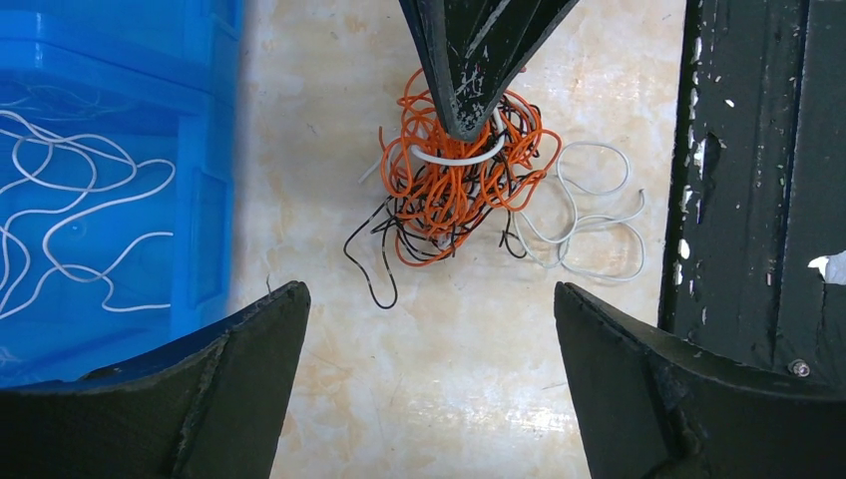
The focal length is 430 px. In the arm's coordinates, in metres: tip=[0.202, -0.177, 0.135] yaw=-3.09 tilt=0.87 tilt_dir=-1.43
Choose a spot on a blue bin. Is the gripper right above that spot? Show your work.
Blue bin: pixel (78, 94)
Going straight down, the gripper lands at: (450, 268)
Gap right in the image ≈ -0.166 m
Gap up in the image ≈ 0.086 m
Image right, in the arm's axes = (cos(yaw), sin(yaw)) = (cos(-3.09), sin(-3.09)) = (-0.999, -0.052)
Image up, in the arm's axes = (-sin(yaw), cos(yaw)) = (0.052, -0.999)
Move = gap right * image right + gap up * image up = -0.166 * (-0.999, -0.052) + 0.086 * (0.052, -0.999) = (0.170, -0.077) m
Target = tip + move = (0.202, -0.177) + (0.170, -0.077) = (0.372, -0.254) m
Length of the move = sqrt(0.170^2 + (-0.077)^2) = 0.187 m
Lined up (within 0.02 m)? 0.187 >= 0.02, so no
